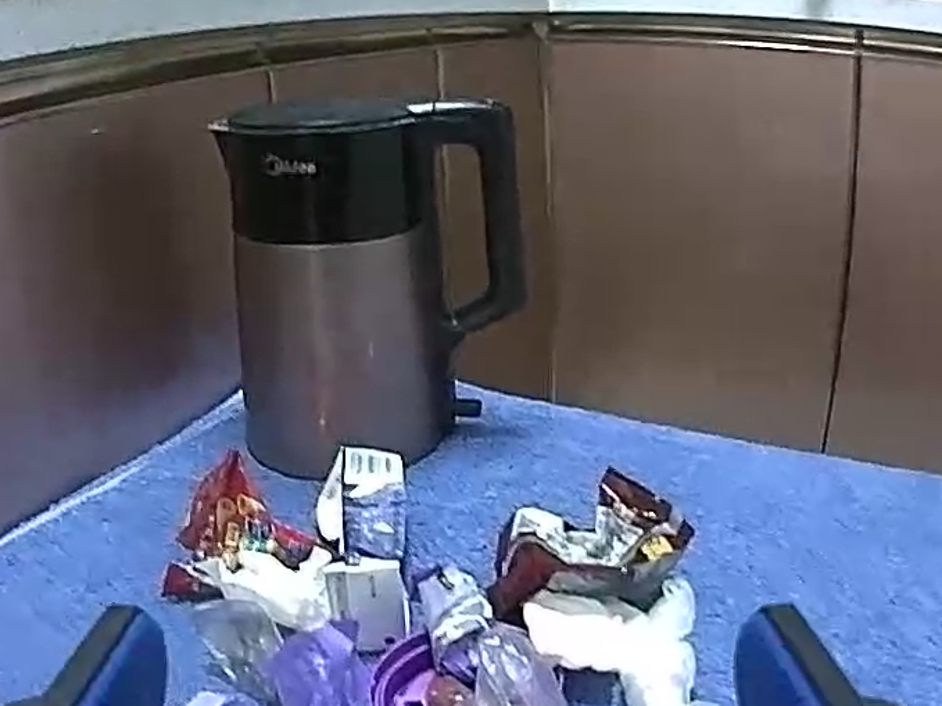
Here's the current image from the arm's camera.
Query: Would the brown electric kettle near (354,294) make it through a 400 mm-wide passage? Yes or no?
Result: yes
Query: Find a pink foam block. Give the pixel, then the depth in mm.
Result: I can't find the pink foam block in this picture.
